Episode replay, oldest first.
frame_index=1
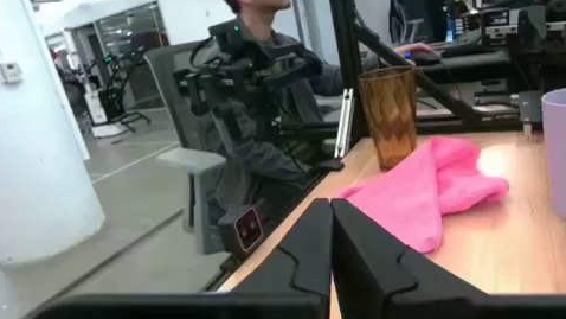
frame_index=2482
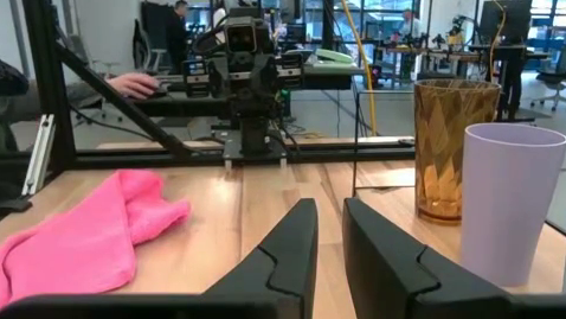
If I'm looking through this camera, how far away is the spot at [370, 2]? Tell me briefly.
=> Depth: 5655 millimetres.
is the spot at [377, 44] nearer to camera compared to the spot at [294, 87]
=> No.
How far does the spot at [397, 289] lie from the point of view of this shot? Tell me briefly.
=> That's 66 millimetres.
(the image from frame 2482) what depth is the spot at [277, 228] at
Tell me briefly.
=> The depth is 85 millimetres.
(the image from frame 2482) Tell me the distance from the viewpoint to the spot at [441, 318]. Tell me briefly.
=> The camera is 52 millimetres from the spot at [441, 318].
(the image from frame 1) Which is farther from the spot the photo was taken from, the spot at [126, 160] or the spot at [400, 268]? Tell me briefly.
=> the spot at [126, 160]
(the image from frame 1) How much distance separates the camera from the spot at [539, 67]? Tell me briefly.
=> The depth is 629 millimetres.
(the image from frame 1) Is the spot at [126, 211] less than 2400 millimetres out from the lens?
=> No.
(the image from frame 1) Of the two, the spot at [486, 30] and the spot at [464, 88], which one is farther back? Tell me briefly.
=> The spot at [464, 88] is the farther one.
